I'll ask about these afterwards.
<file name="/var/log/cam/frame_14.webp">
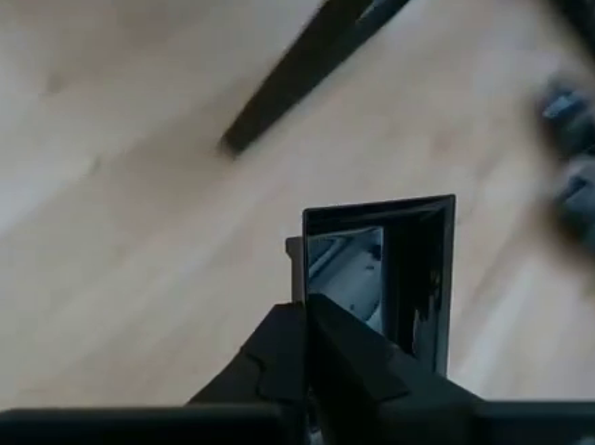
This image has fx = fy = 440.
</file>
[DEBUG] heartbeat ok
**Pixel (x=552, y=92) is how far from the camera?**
51.2 cm

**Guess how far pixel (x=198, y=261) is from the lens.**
24.4 cm

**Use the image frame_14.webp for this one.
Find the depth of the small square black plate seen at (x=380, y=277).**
12.3 cm

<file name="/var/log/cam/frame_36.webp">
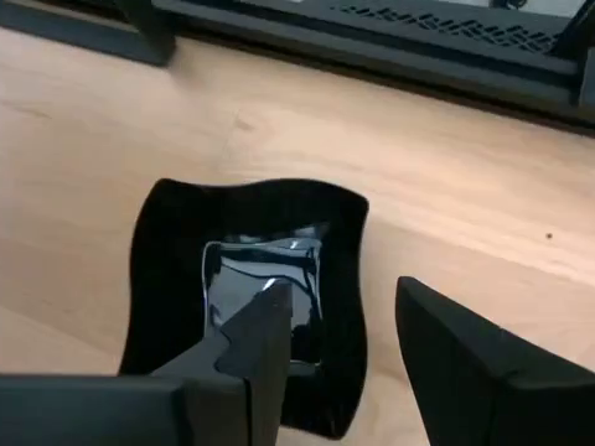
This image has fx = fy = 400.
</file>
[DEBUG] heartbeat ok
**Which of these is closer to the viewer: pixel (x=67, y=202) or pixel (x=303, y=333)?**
pixel (x=303, y=333)

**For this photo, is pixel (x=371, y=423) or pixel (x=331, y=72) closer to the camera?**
pixel (x=371, y=423)

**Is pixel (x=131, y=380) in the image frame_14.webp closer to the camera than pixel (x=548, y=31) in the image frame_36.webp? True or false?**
false

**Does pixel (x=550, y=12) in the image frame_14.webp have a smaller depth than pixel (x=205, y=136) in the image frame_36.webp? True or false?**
false

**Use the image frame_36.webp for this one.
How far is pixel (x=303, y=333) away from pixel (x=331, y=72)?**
12.7 cm

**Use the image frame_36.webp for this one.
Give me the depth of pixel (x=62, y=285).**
19.4 cm

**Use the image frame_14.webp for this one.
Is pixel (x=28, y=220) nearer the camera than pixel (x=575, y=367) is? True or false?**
true

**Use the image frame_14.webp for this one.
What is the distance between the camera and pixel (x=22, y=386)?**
18.6 cm

